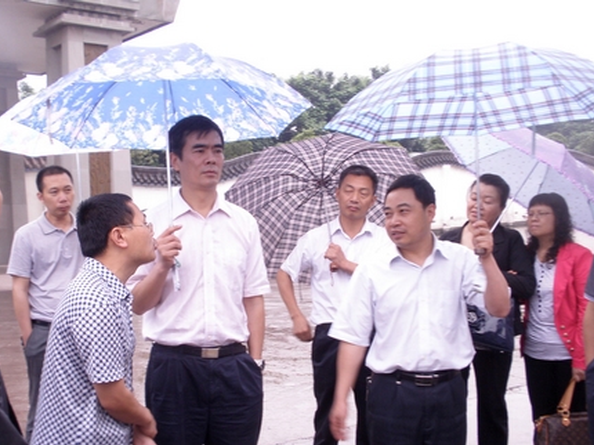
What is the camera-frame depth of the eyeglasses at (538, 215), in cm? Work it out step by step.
Edge pixels: (527, 214), (552, 216)
True size across the view ≈ 12.3 cm
Size in pixels = √((552 − 527)² + (216 − 214)²) = 25 px
Focal length ≈ 810 px
Distance = focal length × true size / size in pixels = 810 × 12.3 / 25 = 398.5 cm
